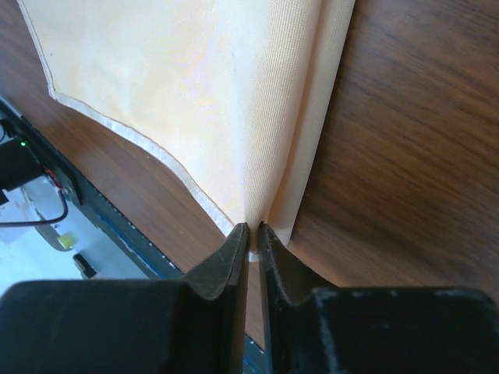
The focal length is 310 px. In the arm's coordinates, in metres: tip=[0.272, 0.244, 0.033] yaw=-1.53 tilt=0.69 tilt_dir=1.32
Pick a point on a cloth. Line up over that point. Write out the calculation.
Cloth: at (217, 85)
Spot straight below the gripper: (252, 228)
Gap right in the picture ≈ -0.036 m
Gap up in the picture ≈ 0.057 m
Picture right, in the arm's axes = (cos(yaw), sin(yaw)) = (cos(-1.53), sin(-1.53)) = (0.041, -0.999)
Picture up, in the arm's axes = (-sin(yaw), cos(yaw)) = (0.999, 0.041)
Move = gap right × picture right + gap up × picture up = -0.036 × (0.041, -0.999) + 0.057 × (0.999, 0.041) = (0.055, 0.038) m
New position = tip + move = (0.272, 0.244) + (0.055, 0.038) = (0.327, 0.282) m
Length of the move = √(0.055² + 0.038²) = 0.067 m
Lined up before the move (within 0.02 m)? 0.067 ≥ 0.02, so no
